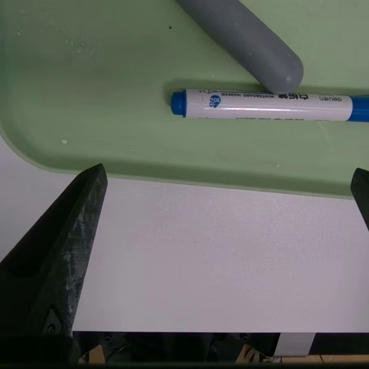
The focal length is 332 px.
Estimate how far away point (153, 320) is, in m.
0.27
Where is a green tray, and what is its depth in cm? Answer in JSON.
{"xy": [80, 77], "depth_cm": 18.2}
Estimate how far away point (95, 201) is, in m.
0.11
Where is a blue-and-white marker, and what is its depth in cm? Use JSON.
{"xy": [264, 104], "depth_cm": 18.8}
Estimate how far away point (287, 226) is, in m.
0.25
